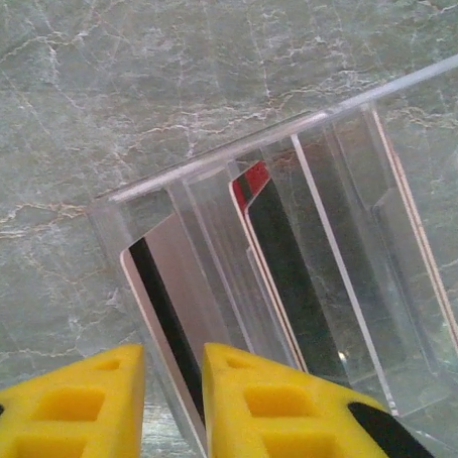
(1) Gripper needs to face the rack near (395, 227). What's the shift across and up/down? I need it in millimeters.
Solution: Right 85 millimetres / up 2 millimetres
